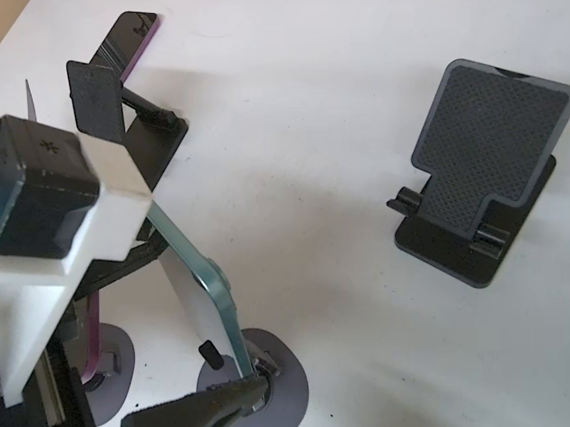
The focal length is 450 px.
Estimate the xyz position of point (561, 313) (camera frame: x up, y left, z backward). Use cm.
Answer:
(-6.1, -17.4, -34.7)

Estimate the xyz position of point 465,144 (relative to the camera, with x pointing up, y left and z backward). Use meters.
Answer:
(0.040, -0.105, -0.310)

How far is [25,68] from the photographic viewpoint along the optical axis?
608 mm

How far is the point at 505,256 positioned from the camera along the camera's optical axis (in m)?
0.366

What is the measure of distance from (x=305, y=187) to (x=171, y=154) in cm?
15.1

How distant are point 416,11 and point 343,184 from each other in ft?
0.658

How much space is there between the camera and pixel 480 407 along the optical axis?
1.075 ft

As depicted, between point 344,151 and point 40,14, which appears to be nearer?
point 344,151

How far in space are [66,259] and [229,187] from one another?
11.85 inches

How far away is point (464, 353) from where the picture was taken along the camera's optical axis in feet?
1.127

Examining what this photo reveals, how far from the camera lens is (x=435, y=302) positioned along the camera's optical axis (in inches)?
14.25

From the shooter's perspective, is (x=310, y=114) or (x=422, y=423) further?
(x=310, y=114)

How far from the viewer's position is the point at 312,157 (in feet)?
1.445

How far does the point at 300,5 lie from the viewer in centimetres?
53.9

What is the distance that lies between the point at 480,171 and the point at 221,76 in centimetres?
30.5

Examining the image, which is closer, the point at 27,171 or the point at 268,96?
the point at 27,171

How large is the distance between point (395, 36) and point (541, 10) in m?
0.120

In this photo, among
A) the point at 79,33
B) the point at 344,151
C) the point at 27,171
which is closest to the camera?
the point at 27,171

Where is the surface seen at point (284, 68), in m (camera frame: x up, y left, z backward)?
(0.147, 0.006, -0.500)

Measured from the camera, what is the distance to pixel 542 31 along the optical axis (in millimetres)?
456

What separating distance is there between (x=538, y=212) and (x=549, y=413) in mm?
131

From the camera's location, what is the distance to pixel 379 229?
395 millimetres

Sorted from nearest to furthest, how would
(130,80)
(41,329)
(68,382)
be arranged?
(41,329) < (68,382) < (130,80)
